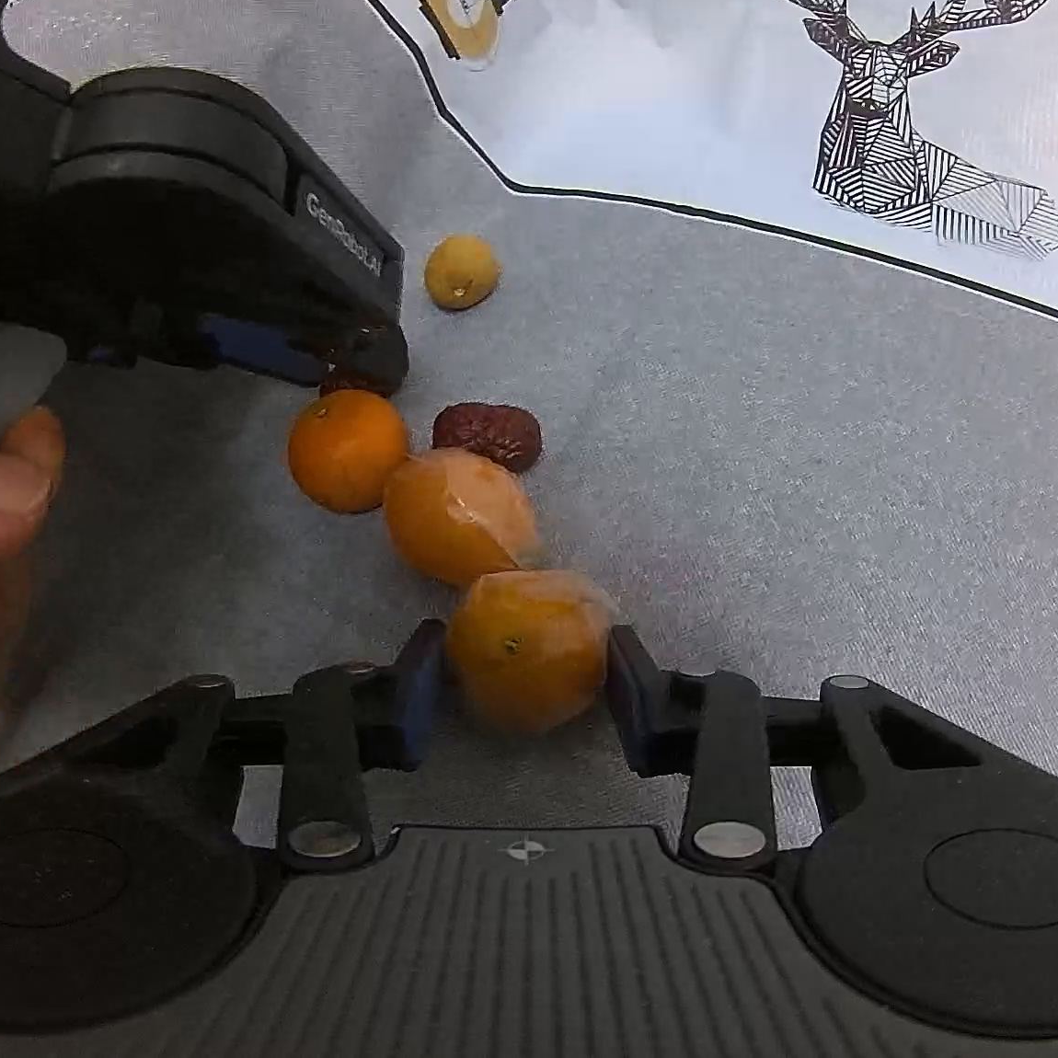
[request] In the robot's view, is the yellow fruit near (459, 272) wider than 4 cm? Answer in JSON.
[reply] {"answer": false}
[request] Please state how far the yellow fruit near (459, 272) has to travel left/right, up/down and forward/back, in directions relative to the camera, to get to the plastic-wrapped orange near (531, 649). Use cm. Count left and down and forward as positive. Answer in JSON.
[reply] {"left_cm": -2.6, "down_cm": 10.9, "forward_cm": -11.6}
